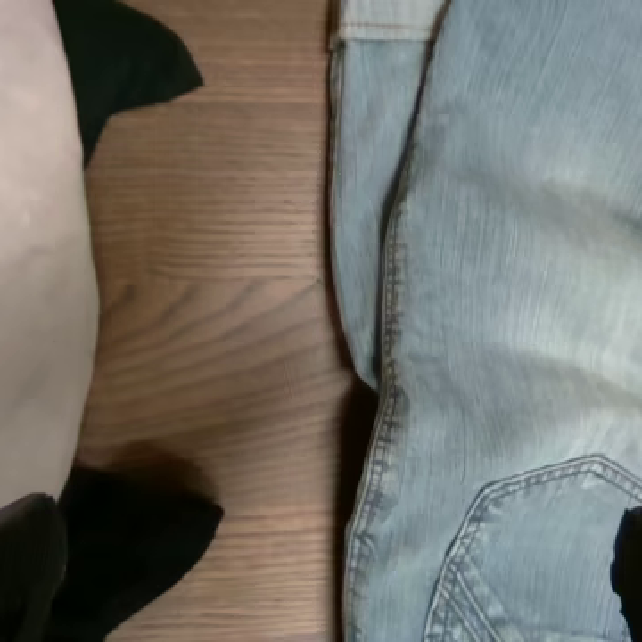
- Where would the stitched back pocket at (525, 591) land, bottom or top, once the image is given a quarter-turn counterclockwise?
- top
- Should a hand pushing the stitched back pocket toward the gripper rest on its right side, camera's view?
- yes
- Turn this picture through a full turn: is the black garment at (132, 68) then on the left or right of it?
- left
